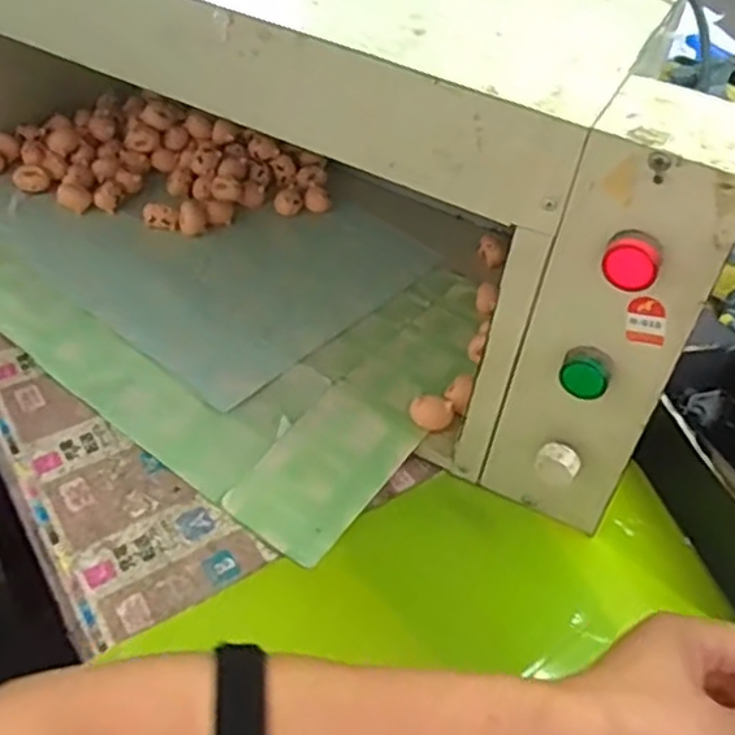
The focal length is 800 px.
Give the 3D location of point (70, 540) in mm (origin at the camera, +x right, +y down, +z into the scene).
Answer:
(-182, 105, 516)

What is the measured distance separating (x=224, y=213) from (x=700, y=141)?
465 mm

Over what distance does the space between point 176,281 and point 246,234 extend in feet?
0.295

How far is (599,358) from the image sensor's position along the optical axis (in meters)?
0.450

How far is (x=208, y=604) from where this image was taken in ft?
1.623

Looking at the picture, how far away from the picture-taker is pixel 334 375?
60.3 centimetres

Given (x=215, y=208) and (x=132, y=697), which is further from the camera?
(x=215, y=208)

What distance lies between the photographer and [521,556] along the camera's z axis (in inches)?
21.56

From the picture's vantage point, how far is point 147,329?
626mm

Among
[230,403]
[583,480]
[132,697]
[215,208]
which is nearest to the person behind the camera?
[132,697]

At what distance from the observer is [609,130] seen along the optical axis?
37.0cm

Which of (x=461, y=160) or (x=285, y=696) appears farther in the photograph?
(x=461, y=160)

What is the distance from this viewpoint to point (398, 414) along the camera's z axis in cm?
58.4

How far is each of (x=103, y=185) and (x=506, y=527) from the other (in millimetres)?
475

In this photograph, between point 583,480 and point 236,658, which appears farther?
point 583,480

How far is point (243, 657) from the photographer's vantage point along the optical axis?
0.359 m

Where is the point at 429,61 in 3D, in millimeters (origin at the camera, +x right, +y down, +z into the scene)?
(33, -161, 406)

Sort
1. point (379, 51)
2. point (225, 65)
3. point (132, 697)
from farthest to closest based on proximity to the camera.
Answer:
1. point (225, 65)
2. point (379, 51)
3. point (132, 697)

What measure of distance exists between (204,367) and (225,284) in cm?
10.6

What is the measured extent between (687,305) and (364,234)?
1.250 ft

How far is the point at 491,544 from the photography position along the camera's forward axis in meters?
0.549

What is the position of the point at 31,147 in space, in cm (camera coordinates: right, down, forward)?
(-32.6, -21.6, 77.2)

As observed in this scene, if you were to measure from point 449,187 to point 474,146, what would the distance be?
1.30 inches
